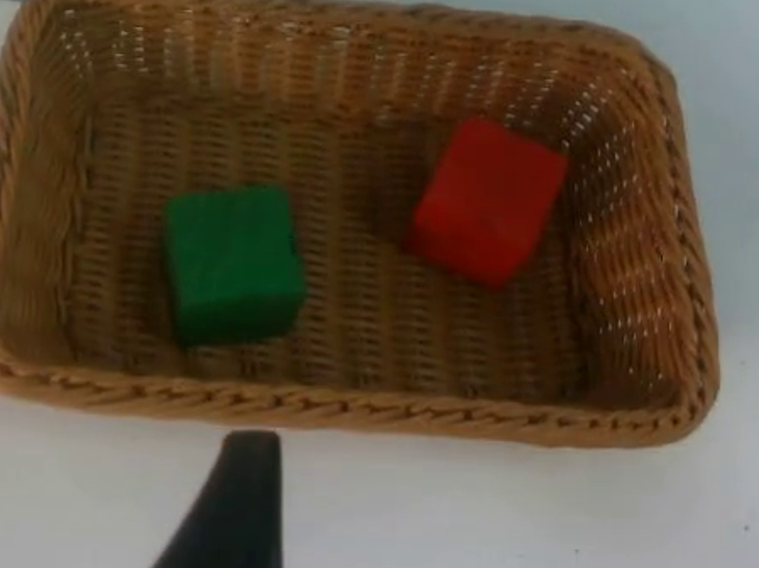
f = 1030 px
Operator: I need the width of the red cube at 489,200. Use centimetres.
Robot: I'd put it at 5.0 cm.
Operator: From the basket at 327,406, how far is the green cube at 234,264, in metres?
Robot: 0.066 m or so.
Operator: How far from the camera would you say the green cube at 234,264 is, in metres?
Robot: The depth is 0.402 m.
